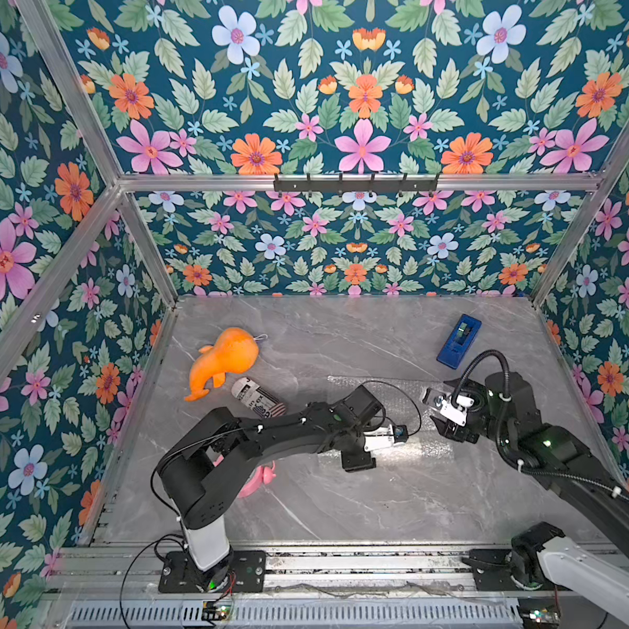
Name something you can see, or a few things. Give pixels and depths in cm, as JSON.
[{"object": "blue rectangular box", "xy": [457, 346], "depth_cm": 104.1}]
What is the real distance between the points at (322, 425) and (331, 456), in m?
0.254
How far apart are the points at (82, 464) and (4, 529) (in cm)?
20.2
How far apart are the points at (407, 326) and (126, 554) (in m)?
0.880
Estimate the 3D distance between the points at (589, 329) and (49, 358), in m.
1.282
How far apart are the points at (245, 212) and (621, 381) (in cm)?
103.7
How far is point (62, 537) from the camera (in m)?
0.792
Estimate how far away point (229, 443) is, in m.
0.516
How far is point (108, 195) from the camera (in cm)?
91.3
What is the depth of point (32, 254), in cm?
71.9
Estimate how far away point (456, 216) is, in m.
1.046
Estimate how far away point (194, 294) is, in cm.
126.3
